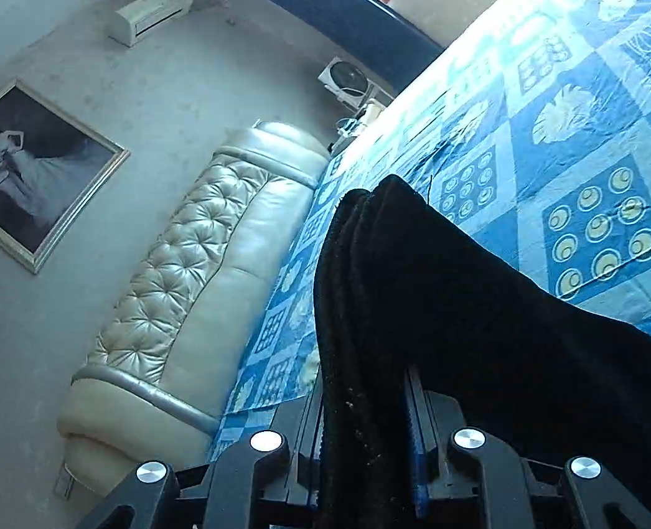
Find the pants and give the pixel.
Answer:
[426, 304]

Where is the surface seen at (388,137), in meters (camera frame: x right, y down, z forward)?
(0.224, -0.472, 1.342)

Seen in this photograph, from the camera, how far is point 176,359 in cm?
131.6

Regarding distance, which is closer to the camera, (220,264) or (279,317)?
(279,317)

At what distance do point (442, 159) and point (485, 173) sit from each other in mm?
203

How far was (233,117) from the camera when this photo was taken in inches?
91.60

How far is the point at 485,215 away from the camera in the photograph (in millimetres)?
545

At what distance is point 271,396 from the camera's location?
0.976 m

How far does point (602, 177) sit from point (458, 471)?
0.433 metres

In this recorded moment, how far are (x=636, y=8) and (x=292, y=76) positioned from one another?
9.024 ft

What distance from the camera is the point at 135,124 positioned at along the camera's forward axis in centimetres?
197.3

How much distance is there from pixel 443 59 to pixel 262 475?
1.555m

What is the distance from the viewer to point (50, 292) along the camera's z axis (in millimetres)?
1422

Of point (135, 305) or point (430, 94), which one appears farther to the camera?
point (135, 305)

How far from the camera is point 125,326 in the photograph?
134.5 centimetres

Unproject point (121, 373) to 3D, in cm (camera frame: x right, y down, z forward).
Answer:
(-75.7, 38.9, 121.4)

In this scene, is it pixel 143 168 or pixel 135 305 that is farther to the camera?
pixel 143 168

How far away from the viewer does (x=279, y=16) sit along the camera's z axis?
9.144ft
